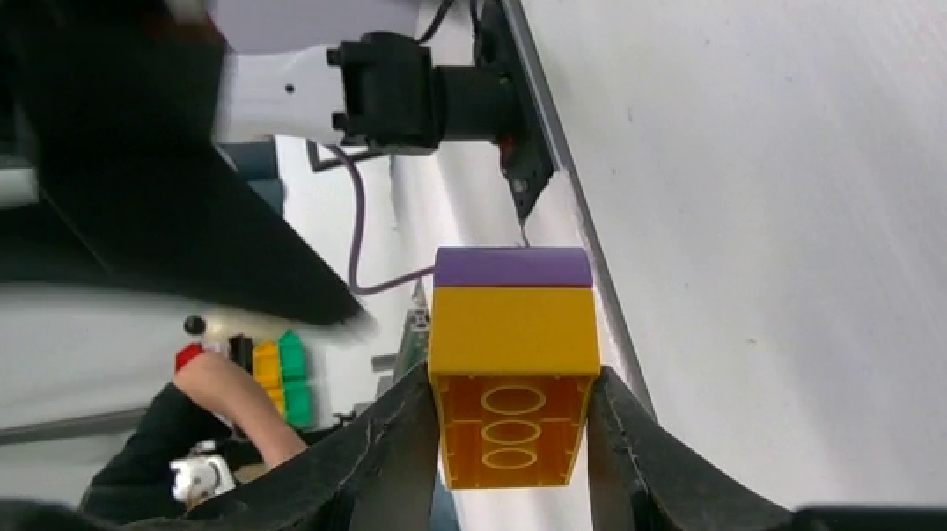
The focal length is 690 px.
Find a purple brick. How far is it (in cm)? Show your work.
Pixel: (460, 266)
Opposite edges: (435, 268), (590, 268)
Span in pixels = 590 − 435 = 155 px
Real span ≈ 3.1 cm
Distance = focal length × real span ÷ span in pixels = 690 × 3.1 ÷ 155 = 13.8 cm
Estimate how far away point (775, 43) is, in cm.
29.7
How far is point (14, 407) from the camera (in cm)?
244.1
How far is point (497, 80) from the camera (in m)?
0.564
